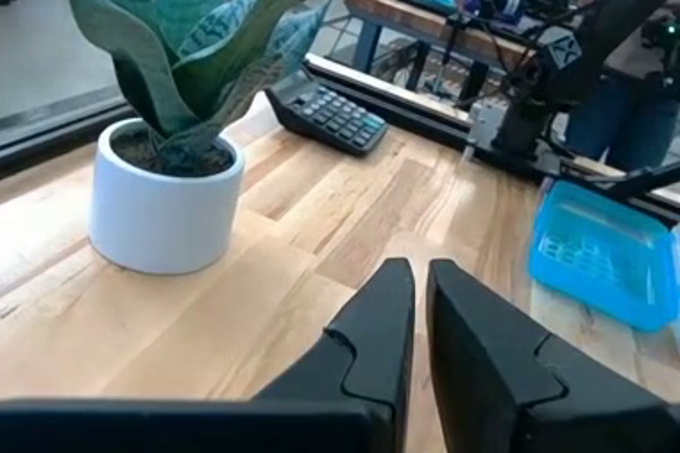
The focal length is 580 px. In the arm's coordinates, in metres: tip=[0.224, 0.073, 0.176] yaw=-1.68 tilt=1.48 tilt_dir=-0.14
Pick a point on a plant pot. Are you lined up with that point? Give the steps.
Plant pot: pixel (160, 215)
Where the gripper would land, going straight down: below the image
Gap right in the image ≈ -0.113 m
Gap up in the image ≈ 0.239 m
Image right, in the arm's axes = (cos(yaw), sin(yaw)) = (cos(-1.68), sin(-1.68)) = (-0.109, -0.994)
Image up, in the arm's axes = (-sin(yaw), cos(yaw)) = (0.994, -0.109)
Move = gap right × image right + gap up × image up = -0.113 × (-0.109, -0.994) + 0.239 × (0.994, -0.109) = (0.250, 0.086) m
New position = tip + move = (0.224, 0.073) + (0.250, 0.086) = (0.474, 0.159) m
Distance to move = √(0.250² + 0.086²) = 0.264 m
Lined up (within 0.02 m)? 0.264 ≥ 0.02, so no
